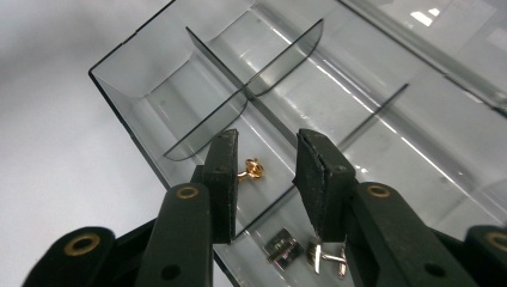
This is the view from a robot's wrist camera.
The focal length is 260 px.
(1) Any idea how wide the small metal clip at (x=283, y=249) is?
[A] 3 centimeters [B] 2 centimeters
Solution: B
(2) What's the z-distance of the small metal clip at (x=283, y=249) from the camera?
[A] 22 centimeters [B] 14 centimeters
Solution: B
